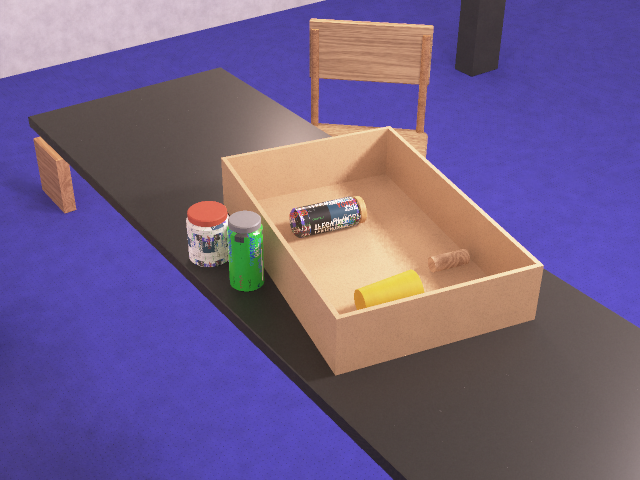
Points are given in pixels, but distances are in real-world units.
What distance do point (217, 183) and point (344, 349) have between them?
70.3cm

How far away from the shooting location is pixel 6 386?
9.285ft

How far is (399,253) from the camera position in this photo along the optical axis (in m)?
1.860

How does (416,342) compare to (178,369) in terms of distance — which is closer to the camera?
(416,342)

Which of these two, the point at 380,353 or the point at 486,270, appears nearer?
the point at 380,353

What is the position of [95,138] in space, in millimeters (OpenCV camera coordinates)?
(-557, -252, 2282)

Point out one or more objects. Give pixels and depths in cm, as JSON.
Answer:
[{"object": "jar", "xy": [207, 234], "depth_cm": 176.8}]

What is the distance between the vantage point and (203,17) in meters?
5.391

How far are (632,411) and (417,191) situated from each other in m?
0.705

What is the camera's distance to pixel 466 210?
1.819m

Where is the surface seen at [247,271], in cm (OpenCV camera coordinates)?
(-13.5, 5.9, 171.7)

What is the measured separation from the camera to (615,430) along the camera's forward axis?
4.760 feet

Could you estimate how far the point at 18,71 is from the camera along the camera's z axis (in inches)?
190.76

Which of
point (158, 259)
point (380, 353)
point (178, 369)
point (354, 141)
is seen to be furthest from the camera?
point (158, 259)

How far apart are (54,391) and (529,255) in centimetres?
171.9

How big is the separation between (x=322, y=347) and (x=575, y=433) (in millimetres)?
438

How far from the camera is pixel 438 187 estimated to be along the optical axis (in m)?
1.908

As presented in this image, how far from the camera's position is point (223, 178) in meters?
1.968
